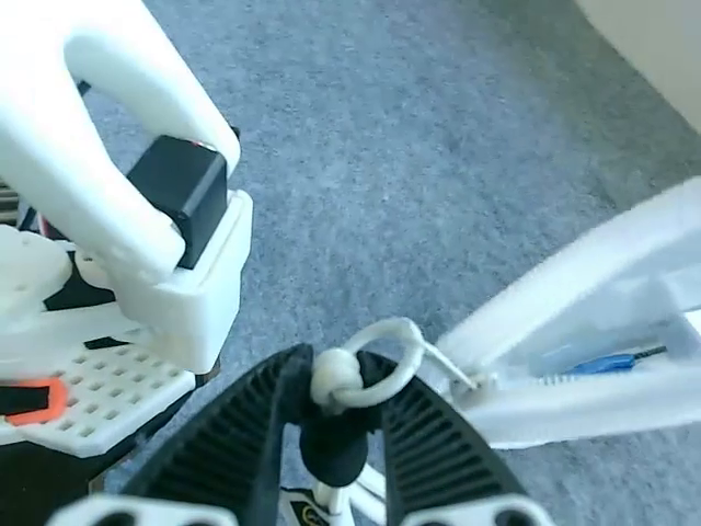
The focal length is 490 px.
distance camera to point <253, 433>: 9 cm
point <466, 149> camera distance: 39 cm
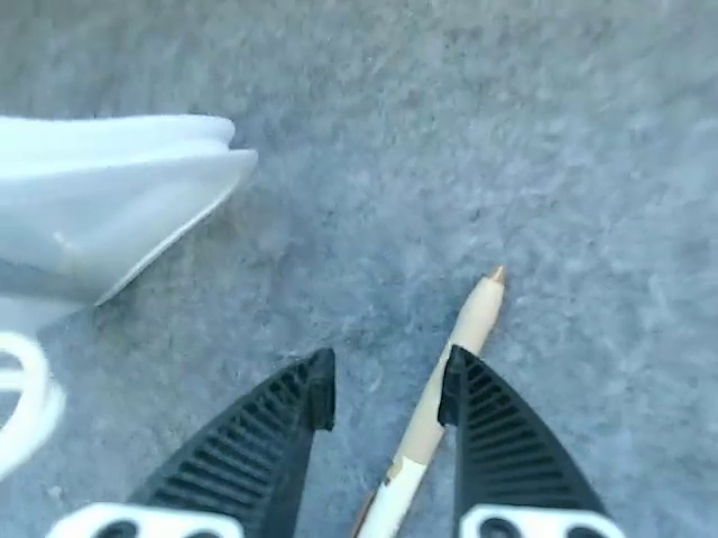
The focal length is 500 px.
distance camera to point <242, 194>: 22 cm
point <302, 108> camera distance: 21 cm
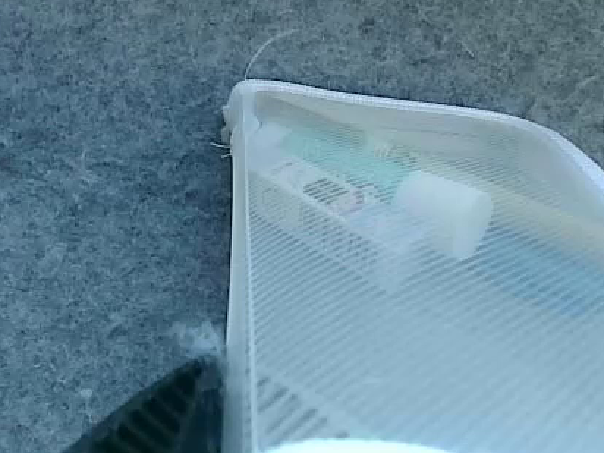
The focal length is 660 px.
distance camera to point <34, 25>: 26 cm
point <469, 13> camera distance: 29 cm
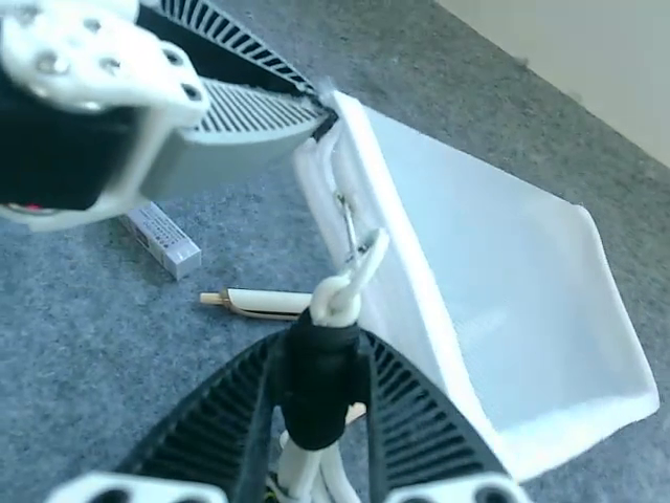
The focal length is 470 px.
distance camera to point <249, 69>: 14 cm
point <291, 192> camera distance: 30 cm
